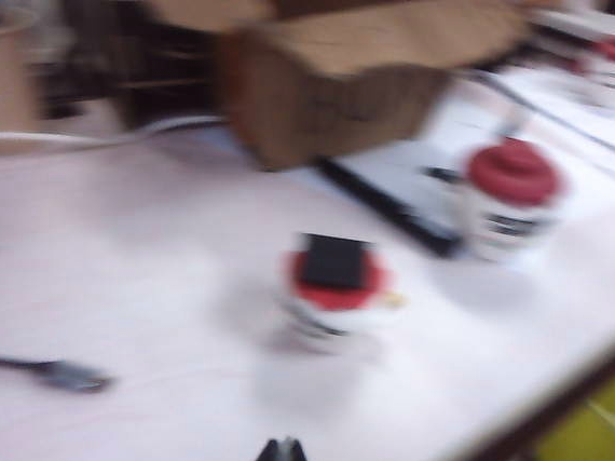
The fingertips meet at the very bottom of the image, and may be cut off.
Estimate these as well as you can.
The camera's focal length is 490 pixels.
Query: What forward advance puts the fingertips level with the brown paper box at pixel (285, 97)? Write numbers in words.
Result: three hundred one millimetres
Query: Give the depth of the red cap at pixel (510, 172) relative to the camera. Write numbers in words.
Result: two hundred eighty-eight millimetres
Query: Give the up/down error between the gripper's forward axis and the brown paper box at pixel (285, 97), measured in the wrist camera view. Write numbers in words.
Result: up by eleven millimetres
